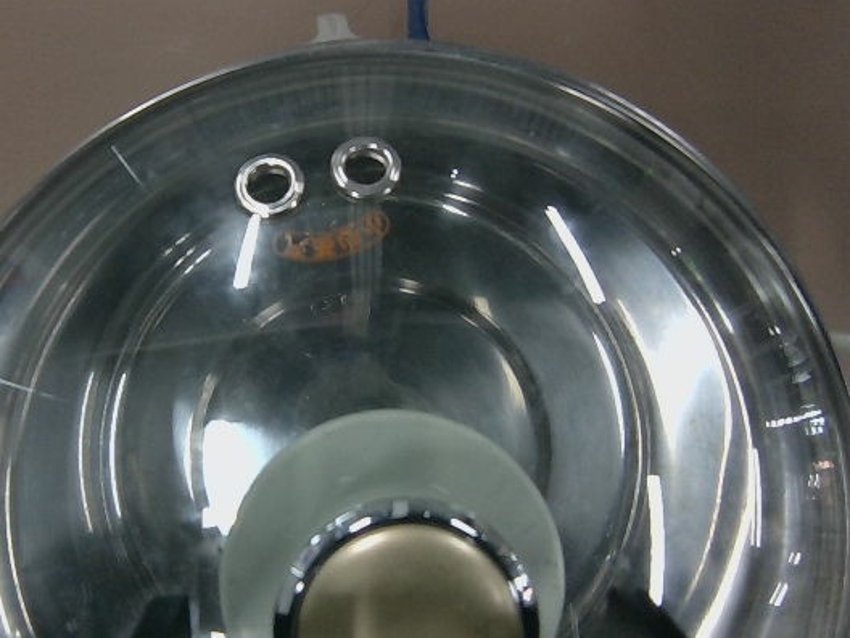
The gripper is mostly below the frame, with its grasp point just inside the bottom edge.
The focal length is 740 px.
What lateral and vertical jog brings the TCP onto the line toward the pot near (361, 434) in cm? Use a full sentence. Answer: The horizontal and vertical correction to target the pot is 1 cm left and 4 cm up.
